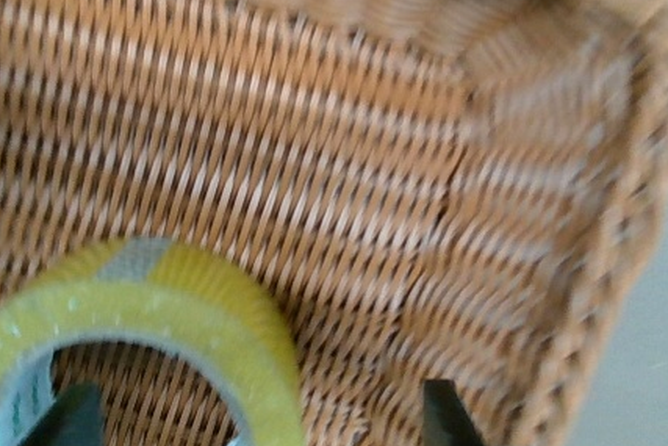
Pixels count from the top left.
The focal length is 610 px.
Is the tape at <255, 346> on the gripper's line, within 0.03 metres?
yes
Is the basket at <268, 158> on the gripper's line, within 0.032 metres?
no
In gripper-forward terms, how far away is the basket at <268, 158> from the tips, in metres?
Roughly 0.057 metres.
